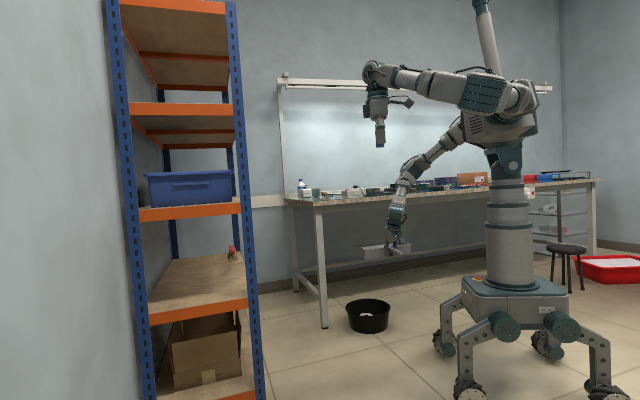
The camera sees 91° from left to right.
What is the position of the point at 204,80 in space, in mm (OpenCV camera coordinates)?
(-672, -695, 1822)

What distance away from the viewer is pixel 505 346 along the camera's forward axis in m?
1.518

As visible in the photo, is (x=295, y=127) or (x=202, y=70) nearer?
(x=202, y=70)

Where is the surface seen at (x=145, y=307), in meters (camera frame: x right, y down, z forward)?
(-0.579, 0.357, 1.039)

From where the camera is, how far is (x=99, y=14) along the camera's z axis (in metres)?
0.964

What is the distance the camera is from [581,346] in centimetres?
147.6

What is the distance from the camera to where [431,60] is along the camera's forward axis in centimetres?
292.7

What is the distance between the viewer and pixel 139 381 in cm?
106.7

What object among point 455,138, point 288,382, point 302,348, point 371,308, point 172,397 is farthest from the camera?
point 371,308

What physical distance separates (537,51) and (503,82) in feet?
11.513

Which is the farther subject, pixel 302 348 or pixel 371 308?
pixel 371 308

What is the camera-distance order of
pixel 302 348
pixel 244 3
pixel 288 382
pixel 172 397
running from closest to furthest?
pixel 172 397, pixel 288 382, pixel 302 348, pixel 244 3

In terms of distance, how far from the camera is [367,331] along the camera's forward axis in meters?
1.723

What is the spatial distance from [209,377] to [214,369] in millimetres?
34

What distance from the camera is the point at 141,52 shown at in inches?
54.93

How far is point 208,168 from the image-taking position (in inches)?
92.07

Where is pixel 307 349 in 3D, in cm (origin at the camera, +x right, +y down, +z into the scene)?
(-6.4, 76.8, 160.9)

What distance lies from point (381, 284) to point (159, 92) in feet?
6.791

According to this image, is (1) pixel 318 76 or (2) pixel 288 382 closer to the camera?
(2) pixel 288 382

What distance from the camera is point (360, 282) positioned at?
261.9 cm

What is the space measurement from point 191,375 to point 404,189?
46.76 inches

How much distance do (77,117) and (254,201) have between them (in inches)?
67.11

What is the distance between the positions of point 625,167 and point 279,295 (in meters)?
3.430
